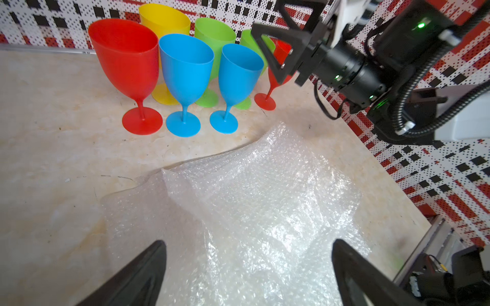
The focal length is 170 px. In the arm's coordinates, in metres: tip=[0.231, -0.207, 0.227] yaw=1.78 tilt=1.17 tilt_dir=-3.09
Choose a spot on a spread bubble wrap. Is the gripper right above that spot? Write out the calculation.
Spread bubble wrap: pixel (265, 190)
Spot straight below the gripper: (198, 280)
Gap right in the image ≈ 0.110 m
Gap up in the image ≈ 0.144 m
Image right, in the arm's axes = (cos(yaw), sin(yaw)) = (cos(1.78), sin(1.78)) = (-0.208, 0.978)
Image up, in the arm's axes = (-sin(yaw), cos(yaw)) = (-0.978, -0.208)
Move = gap right × image right + gap up × image up = 0.110 × (-0.208, 0.978) + 0.144 × (-0.978, -0.208) = (-0.164, 0.078) m
New position = tip + move = (0.231, -0.207) + (-0.164, 0.078) = (0.067, -0.129) m
Distance to move = √((-0.164)² + 0.078²) = 0.182 m
Lined up (within 0.02 m)? 0.182 ≥ 0.02, so no
